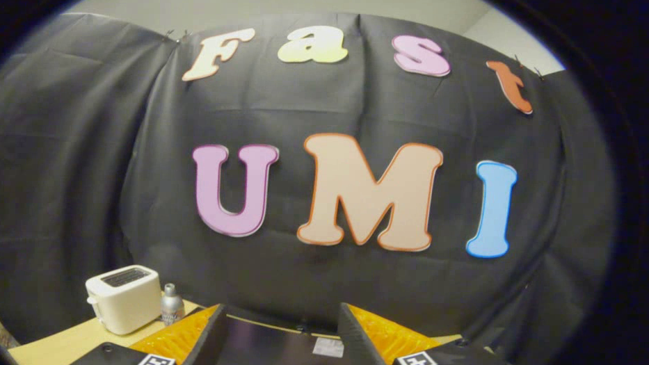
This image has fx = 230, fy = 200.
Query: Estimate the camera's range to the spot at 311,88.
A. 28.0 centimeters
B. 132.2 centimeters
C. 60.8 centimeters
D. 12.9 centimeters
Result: C. 60.8 centimeters
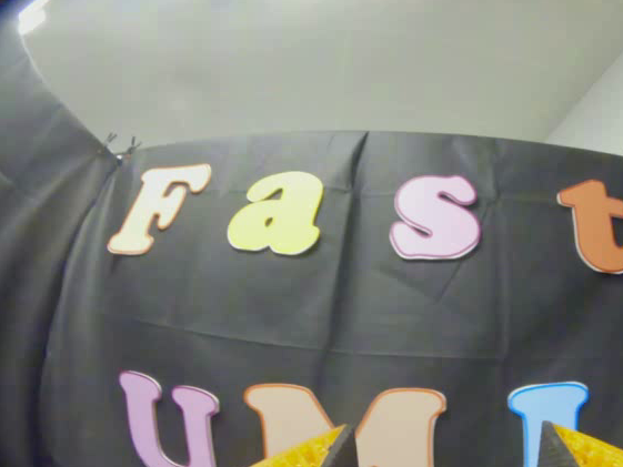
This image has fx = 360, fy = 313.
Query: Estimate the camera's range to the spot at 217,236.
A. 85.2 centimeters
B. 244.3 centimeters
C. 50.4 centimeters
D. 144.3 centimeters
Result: A. 85.2 centimeters
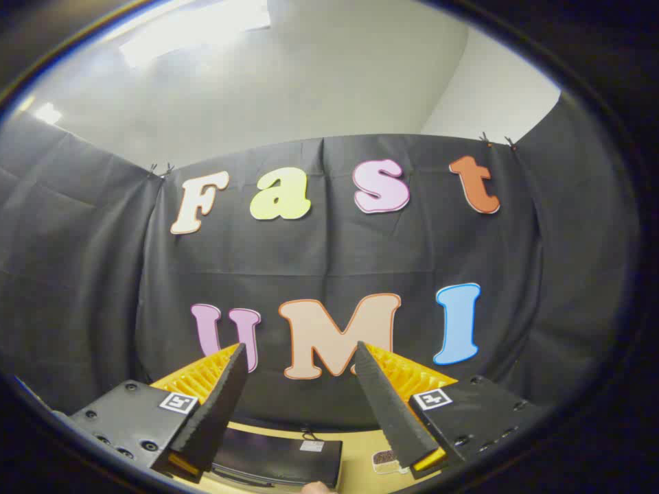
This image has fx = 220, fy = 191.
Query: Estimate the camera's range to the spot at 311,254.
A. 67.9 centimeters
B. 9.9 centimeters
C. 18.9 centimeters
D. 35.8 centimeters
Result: A. 67.9 centimeters
